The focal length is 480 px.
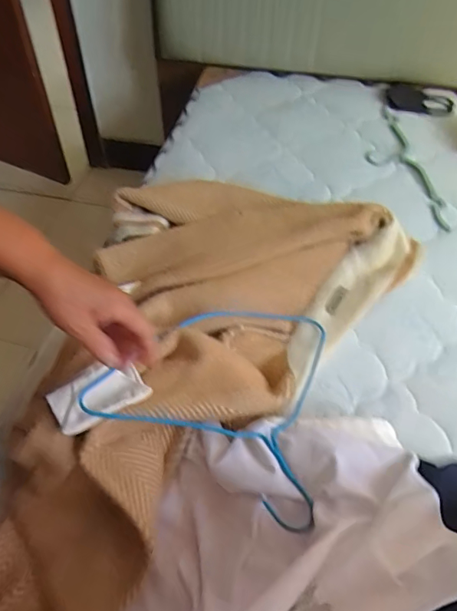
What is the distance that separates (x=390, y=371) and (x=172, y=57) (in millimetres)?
1004

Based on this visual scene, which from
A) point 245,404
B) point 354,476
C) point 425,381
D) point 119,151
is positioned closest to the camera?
point 354,476

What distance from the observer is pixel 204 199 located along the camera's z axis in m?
0.85

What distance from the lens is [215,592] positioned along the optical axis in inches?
19.42

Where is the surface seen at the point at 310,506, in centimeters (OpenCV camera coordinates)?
(8.4, 20.8, 52.0)

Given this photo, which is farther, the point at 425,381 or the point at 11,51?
the point at 11,51

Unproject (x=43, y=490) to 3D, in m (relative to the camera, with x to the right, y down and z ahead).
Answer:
(-0.217, 0.214, 0.566)

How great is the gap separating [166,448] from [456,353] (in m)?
0.45

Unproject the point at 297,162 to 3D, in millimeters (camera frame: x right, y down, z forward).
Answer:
(146, -302, 993)

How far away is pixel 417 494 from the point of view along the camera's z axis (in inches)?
19.78

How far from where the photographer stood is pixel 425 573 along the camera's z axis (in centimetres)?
39.9

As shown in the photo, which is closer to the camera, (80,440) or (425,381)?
(80,440)

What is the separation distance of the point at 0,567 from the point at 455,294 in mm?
727

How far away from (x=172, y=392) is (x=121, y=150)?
117.7 cm

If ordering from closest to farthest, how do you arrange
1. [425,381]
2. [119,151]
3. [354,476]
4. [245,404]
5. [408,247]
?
[354,476] < [245,404] < [425,381] < [408,247] < [119,151]

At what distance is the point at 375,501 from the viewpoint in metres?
0.50

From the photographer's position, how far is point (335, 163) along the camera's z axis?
979 millimetres

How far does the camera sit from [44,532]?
0.55 metres

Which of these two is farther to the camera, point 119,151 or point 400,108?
point 119,151

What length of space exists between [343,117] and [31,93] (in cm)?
85.0

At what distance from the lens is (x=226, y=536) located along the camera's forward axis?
1.716 feet

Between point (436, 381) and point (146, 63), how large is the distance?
3.670ft

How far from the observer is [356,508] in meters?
0.51
